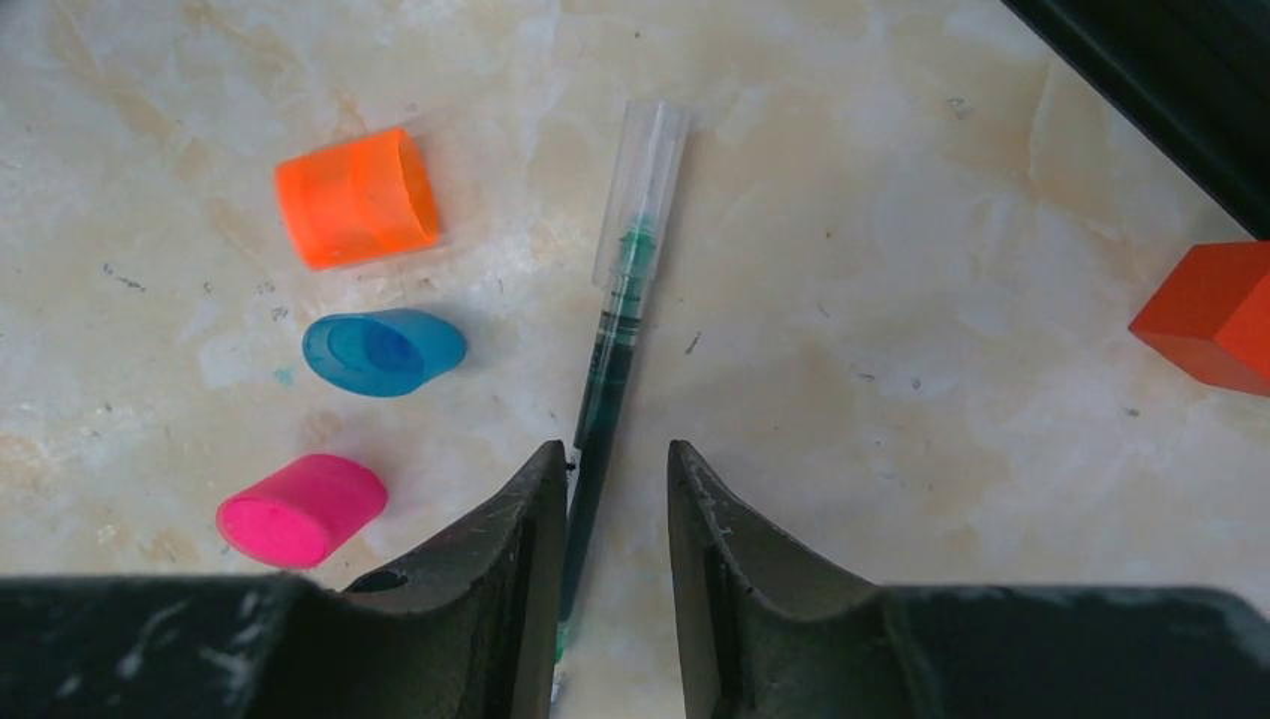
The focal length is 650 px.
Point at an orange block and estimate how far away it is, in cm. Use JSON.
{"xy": [1201, 322], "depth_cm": 13.9}
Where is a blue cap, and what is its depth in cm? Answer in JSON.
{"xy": [376, 352], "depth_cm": 13.3}
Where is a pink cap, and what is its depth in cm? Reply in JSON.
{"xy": [288, 520], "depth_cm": 14.0}
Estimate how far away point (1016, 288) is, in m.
0.16
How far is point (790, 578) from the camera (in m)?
0.07
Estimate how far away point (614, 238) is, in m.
0.16
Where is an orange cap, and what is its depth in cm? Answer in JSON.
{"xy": [355, 193], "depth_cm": 14.5}
